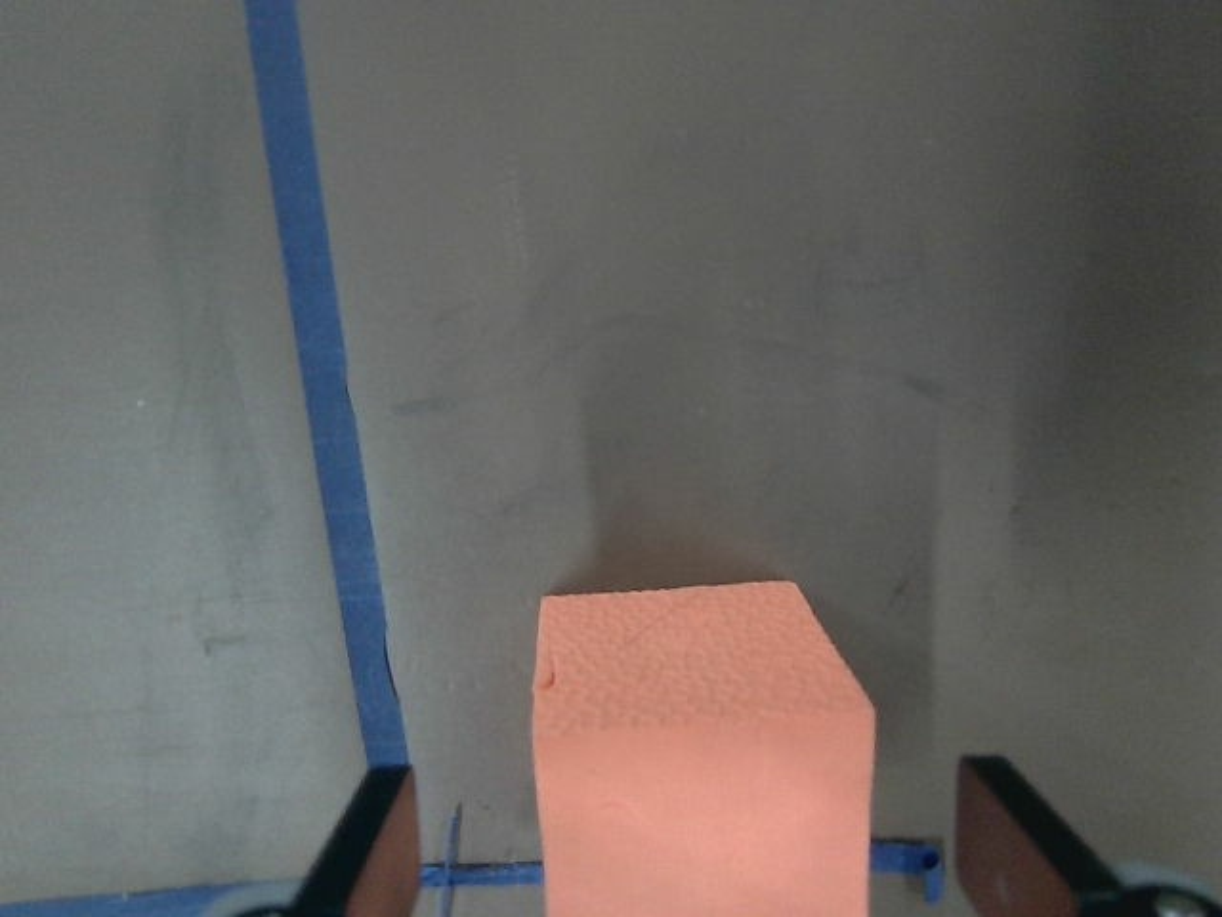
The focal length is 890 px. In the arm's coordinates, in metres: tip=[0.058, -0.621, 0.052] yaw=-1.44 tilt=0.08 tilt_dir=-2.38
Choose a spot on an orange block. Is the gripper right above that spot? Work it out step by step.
Orange block: pixel (695, 755)
Spot straight below the gripper: (680, 780)
Offset right in the picture ~ 0.002 m
Offset up in the picture ~ 0.010 m
Picture right, in the arm's axes = (cos(yaw), sin(yaw)) = (cos(-1.44), sin(-1.44)) = (0.130, -0.991)
Picture up, in the arm's axes = (-sin(yaw), cos(yaw)) = (0.991, 0.130)
Move = offset right * picture right + offset up * picture up = 0.002 * (0.130, -0.991) + 0.010 * (0.991, 0.130) = (0.010, -0.001) m
Goal = tip + move = (0.058, -0.621) + (0.010, -0.001) = (0.068, -0.622) m
Length of the move = sqrt(0.010**2 + (-0.001)**2) = 0.010 m
Lined up (within 0.02 m)? 0.010 < 0.02, so yes
